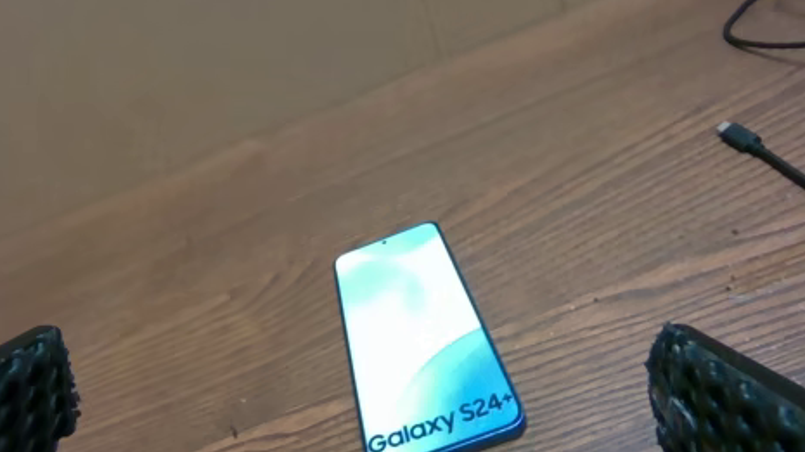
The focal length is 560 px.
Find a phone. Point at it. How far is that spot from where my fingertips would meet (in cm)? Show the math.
Where the fingertips would meet: pixel (337, 357), depth ≈ 9.5 cm
Phone: pixel (438, 406), depth ≈ 26.2 cm
Ahead = object depth - fingertip depth = 26.2 - 9.5 = 16.7 cm
Right of the fingertips ≈ 4.6 cm
Down from the fingertips ≈ 8.2 cm
Total distance = √(ahead² + right² + down²) = √(16.7² + 4.6² + 8.2²) = 19.2 cm
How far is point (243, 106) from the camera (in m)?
0.620
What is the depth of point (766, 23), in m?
0.456
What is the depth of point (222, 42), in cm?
58.9
